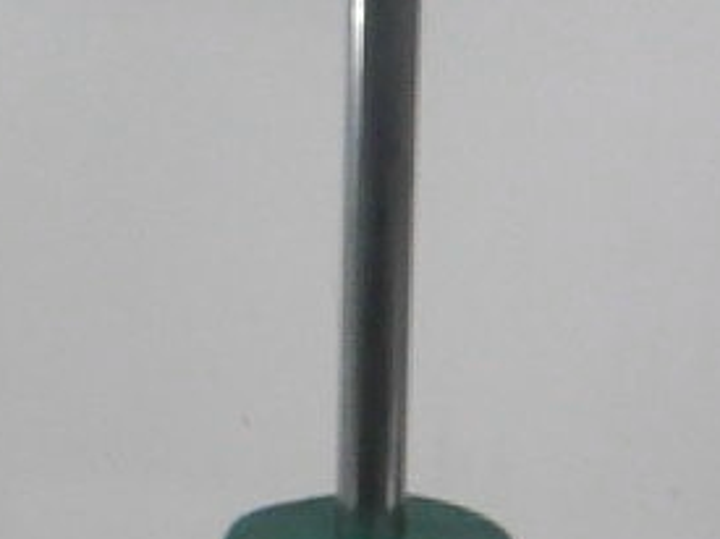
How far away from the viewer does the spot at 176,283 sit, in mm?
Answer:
It's 255mm away.
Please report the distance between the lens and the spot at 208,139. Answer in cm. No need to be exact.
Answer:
That's 26cm.
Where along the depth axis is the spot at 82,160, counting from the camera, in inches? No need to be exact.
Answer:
It's about 10in away.
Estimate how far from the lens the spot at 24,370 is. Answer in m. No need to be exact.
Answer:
Estimated at 0.25m.
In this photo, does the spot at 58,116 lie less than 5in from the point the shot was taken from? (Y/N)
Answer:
N.
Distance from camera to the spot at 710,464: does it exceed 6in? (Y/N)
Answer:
Y.
